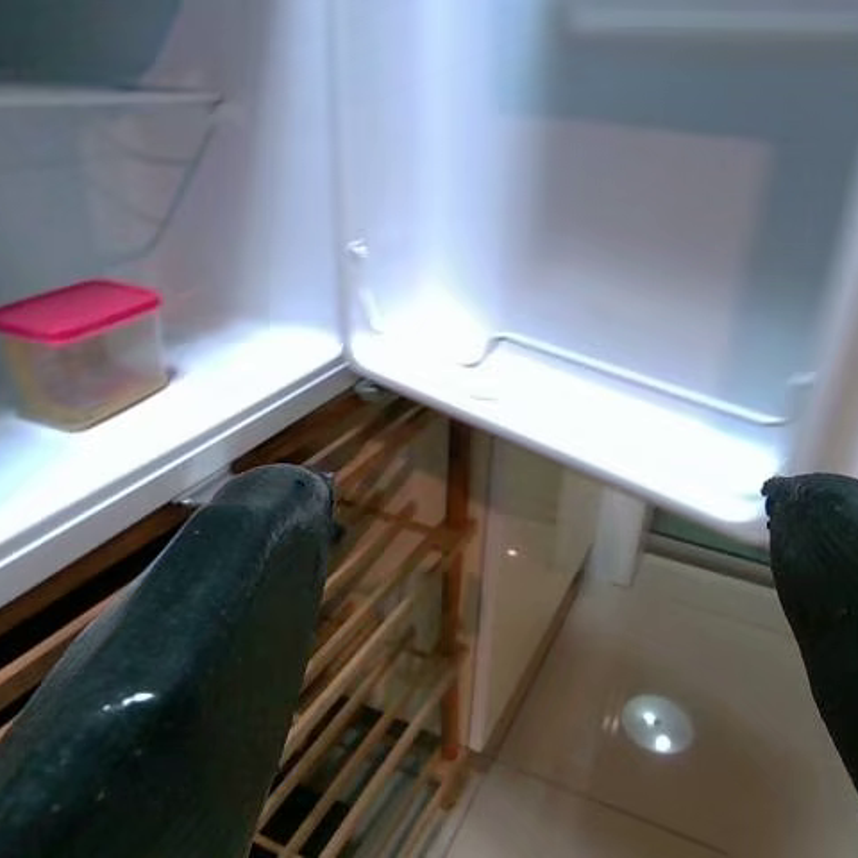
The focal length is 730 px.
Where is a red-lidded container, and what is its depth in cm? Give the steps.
Location: (77, 349)
Edge pixels: (12, 377), (162, 330)
Span in the image = √((162 - 12)² + (377 - 330)²) = 157 px
True span ≈ 9.2 cm
Depth = focal length × true span / span in the image = 730 × 9.2 / 157 = 42.8 cm
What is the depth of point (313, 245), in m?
0.528
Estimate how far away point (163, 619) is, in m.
0.061
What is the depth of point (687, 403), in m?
0.446
